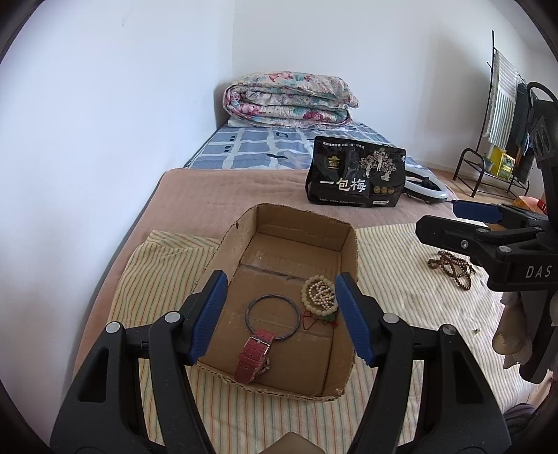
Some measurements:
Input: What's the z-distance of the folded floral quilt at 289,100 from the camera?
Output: Looks like 102.2 cm.
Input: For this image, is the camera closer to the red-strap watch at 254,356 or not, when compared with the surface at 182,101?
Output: Yes
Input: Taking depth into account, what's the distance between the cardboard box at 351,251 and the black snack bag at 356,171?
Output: Approximately 22.6 cm.
